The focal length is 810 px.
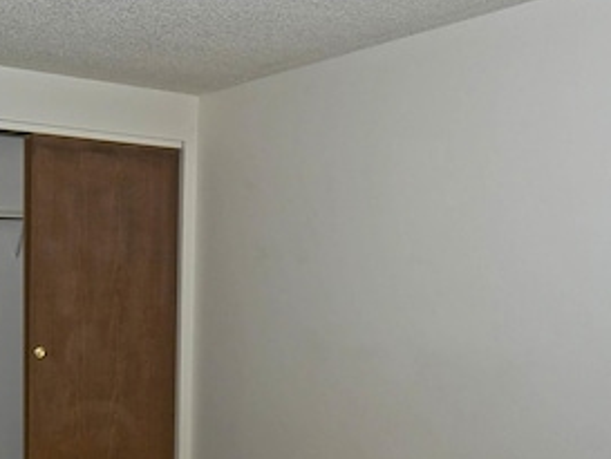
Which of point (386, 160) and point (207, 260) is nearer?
point (386, 160)

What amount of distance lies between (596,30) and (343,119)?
1201 millimetres

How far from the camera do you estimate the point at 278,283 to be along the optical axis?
4276mm

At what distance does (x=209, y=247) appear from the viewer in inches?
187

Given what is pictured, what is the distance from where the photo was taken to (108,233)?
14.7ft

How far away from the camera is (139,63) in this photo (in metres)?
4.03

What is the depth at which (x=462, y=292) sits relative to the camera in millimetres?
3447

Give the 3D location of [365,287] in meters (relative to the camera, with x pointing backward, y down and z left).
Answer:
(-3.83, 0.27, -0.26)

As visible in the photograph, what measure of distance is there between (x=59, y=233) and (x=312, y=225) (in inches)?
53.5

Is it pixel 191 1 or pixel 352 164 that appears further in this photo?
pixel 352 164

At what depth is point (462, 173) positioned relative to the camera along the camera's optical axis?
11.4 ft

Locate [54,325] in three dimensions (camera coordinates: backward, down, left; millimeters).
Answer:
(-4246, 518, 1353)

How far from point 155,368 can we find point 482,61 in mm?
2470

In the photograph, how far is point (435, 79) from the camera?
360 cm

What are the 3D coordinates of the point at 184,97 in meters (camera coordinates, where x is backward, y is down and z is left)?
(-4.82, -0.77, 0.72)

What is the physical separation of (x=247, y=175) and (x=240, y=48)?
0.90 m

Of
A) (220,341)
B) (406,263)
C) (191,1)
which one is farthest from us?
(220,341)

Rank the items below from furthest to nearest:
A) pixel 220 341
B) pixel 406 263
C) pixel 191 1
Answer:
pixel 220 341, pixel 406 263, pixel 191 1

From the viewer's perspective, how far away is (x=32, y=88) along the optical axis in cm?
412

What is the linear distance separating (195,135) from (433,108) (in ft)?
5.67

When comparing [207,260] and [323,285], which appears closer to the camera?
[323,285]

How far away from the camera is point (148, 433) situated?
4655mm

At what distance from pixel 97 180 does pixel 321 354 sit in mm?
1568
